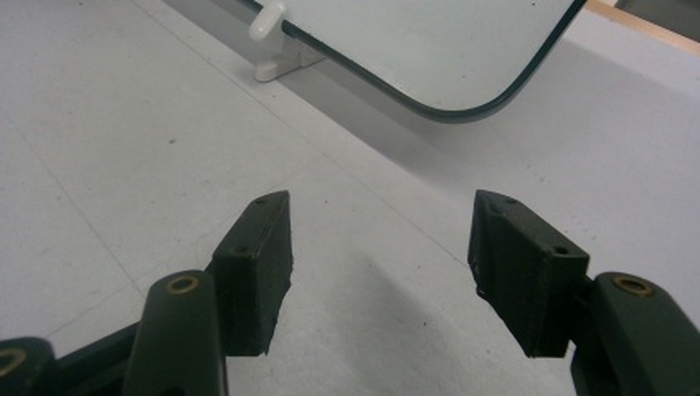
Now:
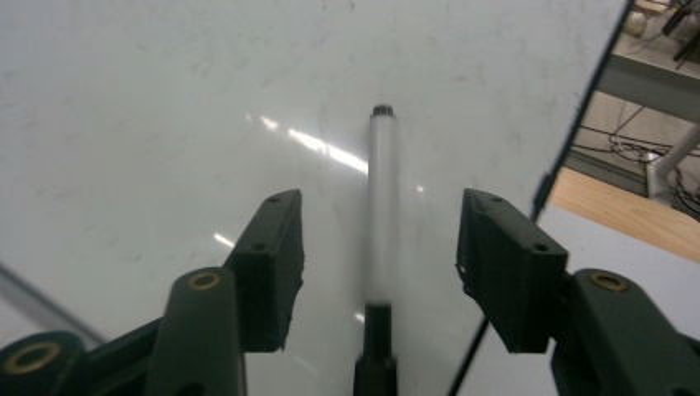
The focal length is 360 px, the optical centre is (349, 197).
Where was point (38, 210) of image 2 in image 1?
out of view
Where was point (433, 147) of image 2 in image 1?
out of view
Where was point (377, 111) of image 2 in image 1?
out of view
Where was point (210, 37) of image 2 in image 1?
out of view
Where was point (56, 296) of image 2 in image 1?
out of view
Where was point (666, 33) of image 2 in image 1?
out of view
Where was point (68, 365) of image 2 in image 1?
on the gripper
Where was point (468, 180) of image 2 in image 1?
out of view
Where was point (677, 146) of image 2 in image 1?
out of view
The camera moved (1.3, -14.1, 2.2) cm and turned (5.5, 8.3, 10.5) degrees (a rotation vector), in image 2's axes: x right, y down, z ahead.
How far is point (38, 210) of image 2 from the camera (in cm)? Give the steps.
Match in image 1: out of view, so can't triangulate
Estimated depth ≈ 18.2 cm
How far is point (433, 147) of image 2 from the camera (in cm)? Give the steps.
Match in image 1: out of view, so can't triangulate
Estimated depth ≈ 14.5 cm
